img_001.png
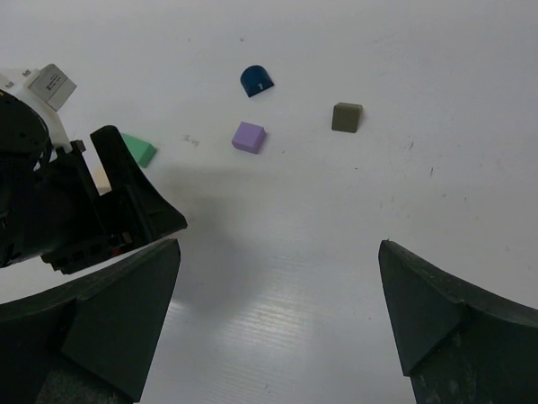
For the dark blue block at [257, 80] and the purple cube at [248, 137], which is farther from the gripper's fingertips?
the dark blue block
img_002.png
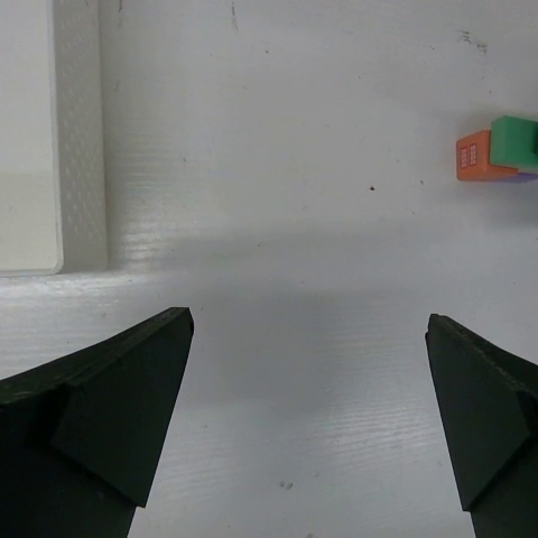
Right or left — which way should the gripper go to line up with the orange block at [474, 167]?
right
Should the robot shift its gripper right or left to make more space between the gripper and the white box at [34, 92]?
right
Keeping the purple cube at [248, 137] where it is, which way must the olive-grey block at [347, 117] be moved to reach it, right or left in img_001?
left
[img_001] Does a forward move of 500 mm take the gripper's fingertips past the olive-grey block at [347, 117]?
yep
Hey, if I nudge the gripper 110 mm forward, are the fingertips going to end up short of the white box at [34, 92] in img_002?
yep
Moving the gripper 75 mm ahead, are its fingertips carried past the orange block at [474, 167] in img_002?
nope
